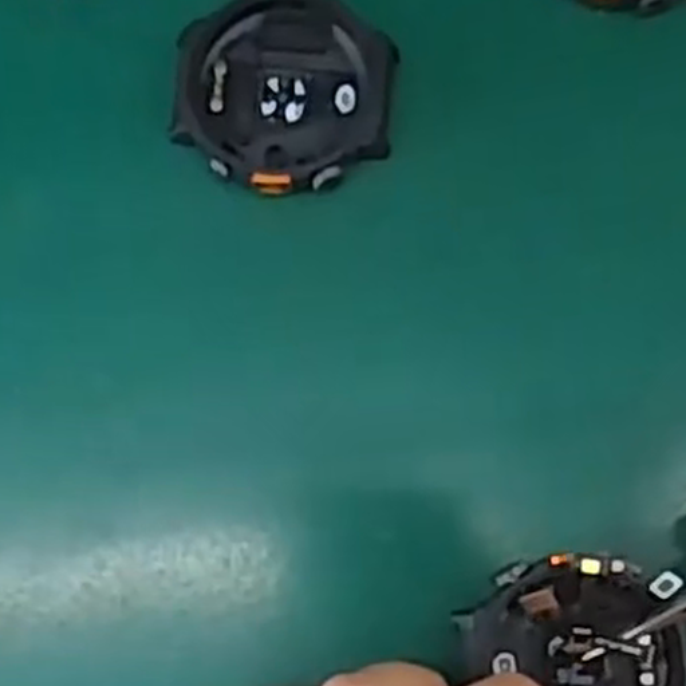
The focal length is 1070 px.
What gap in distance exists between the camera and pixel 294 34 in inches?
11.38

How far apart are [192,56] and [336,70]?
37 millimetres

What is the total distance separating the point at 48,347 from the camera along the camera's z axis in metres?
0.28

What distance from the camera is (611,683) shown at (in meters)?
0.25

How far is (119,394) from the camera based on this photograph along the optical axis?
10.68 inches

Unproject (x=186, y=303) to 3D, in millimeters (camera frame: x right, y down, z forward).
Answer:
(-40, -10, 276)

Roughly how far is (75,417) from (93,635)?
0.184 feet

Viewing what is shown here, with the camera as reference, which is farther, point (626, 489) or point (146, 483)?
point (626, 489)

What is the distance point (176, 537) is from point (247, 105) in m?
0.11

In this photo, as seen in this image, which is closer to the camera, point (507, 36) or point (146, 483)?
point (146, 483)

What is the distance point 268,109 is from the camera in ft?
0.94

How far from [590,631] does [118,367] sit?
0.13 metres

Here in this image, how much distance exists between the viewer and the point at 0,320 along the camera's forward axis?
10.86 inches

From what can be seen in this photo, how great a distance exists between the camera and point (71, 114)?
28.3cm

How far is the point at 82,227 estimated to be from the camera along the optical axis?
279mm

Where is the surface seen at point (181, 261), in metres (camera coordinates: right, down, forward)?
(-0.042, -0.020, 0.277)

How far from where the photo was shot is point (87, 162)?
0.28 metres

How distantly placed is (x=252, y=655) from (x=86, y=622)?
43 millimetres

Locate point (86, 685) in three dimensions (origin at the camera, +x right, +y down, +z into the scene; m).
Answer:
(-0.064, 0.085, 0.254)

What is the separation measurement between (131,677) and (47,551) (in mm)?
38
